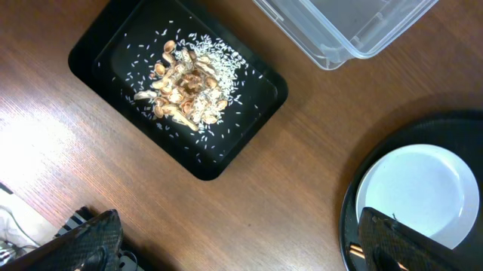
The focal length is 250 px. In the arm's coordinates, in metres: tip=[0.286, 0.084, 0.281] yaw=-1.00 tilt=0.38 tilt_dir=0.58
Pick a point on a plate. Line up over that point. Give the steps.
Plate: pixel (418, 187)
Where the gripper would land: (241, 143)
Error right in the picture: about 0.281 m
Error up in the picture: about -0.066 m
Picture right, in the arm's axes = (cos(yaw), sin(yaw)) = (cos(-1.00), sin(-1.00)) = (0.540, -0.841)
Picture up, in the arm's axes = (-sin(yaw), cos(yaw)) = (0.841, 0.540)
Move = error right * picture right + error up * picture up = 0.281 * (0.540, -0.841) + (-0.066) * (0.841, 0.540) = (0.096, -0.272) m
Goal = tip + move = (0.286, 0.084) + (0.096, -0.272) = (0.382, -0.188) m
Length of the move = sqrt(0.096^2 + (-0.272)^2) = 0.288 m
Lined up to begin with (within 0.02 m)? 0.288 >= 0.02, so no
